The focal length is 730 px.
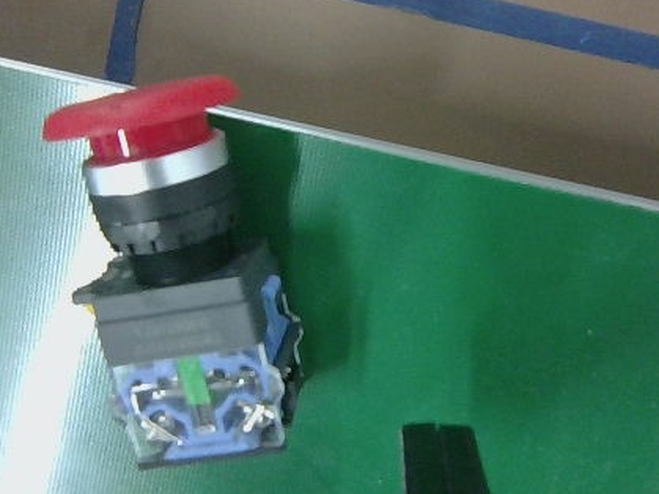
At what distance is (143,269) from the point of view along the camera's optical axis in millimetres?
157

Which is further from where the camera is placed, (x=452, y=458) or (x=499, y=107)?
(x=499, y=107)

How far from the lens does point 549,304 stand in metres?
0.171

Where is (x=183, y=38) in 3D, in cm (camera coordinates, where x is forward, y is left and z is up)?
(24.0, 4.8, 6.8)

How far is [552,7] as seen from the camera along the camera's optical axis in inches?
8.75

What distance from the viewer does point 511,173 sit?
0.166 meters

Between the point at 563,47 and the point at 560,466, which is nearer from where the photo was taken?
the point at 560,466

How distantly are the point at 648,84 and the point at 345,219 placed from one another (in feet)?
0.387

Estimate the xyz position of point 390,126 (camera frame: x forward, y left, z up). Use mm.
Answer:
(236, -20, 39)

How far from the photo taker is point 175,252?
0.154m

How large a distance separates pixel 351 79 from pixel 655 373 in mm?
127

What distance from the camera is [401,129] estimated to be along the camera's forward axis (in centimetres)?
23.6

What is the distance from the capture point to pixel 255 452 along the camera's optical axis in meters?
0.163

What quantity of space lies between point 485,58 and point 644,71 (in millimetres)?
50

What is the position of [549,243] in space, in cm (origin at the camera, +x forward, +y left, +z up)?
(16.7, -5.1, 0.1)

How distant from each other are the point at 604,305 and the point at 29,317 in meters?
0.140

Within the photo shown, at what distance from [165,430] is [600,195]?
0.361 ft

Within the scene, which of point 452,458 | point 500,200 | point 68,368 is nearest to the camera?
point 452,458

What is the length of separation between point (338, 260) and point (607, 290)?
6.4cm

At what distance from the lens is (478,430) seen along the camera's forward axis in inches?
7.07

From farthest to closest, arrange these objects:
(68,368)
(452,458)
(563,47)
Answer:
(563,47) → (68,368) → (452,458)

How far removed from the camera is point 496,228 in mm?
168

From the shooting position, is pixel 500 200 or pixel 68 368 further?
pixel 68 368
